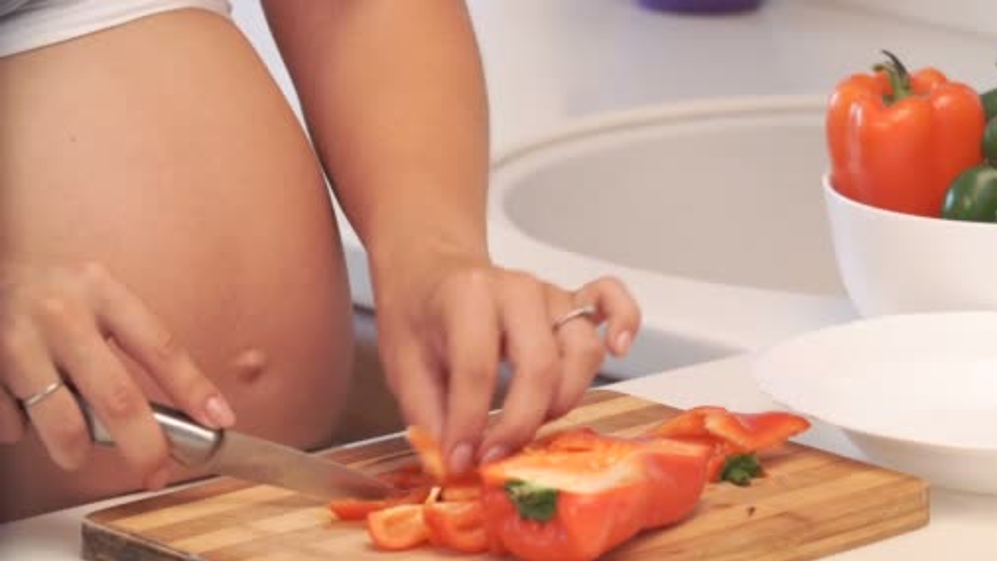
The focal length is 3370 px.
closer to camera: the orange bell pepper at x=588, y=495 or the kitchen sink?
the orange bell pepper
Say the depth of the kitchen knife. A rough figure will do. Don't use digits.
one hundred thirty-seven centimetres
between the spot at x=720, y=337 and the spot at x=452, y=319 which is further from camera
the spot at x=720, y=337
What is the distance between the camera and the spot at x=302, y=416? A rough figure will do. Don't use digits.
one hundred sixty-three centimetres
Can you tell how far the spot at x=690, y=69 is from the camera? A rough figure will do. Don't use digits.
two hundred forty-eight centimetres
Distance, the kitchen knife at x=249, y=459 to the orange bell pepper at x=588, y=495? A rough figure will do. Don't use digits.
fifteen centimetres
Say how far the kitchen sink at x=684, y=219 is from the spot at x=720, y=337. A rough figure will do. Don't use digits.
fifty-eight centimetres
